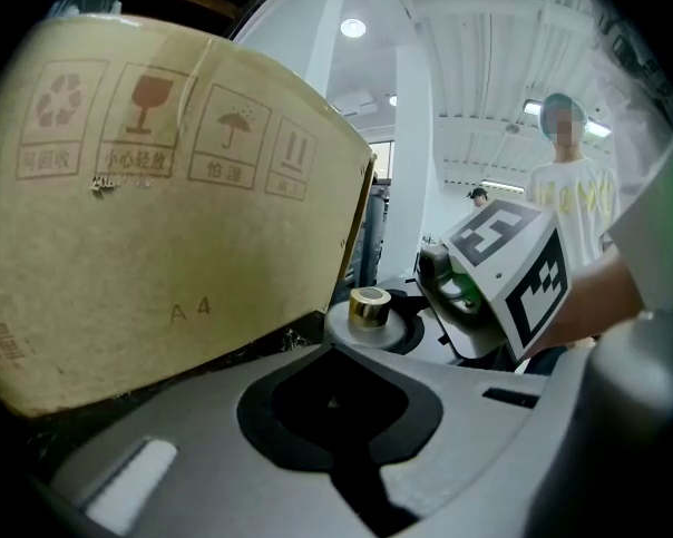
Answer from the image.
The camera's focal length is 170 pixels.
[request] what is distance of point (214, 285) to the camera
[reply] Approximately 0.129 m
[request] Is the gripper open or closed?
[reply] The gripper's fingers can't be seen clearly enough to say whether it is open or closed.
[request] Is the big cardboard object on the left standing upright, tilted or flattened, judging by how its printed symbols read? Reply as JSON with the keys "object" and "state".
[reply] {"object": "cardboard box", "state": "upright"}
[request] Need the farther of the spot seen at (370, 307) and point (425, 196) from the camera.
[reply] Point (425, 196)
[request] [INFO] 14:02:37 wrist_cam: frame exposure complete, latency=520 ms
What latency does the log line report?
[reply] 520 ms
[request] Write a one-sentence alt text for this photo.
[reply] A wide-angle view from a gripper camera shows a cardboard carton, a device with black-and-white square markers, and a person in a white top in a bright room.
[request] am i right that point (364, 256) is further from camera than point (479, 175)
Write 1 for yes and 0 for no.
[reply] 0
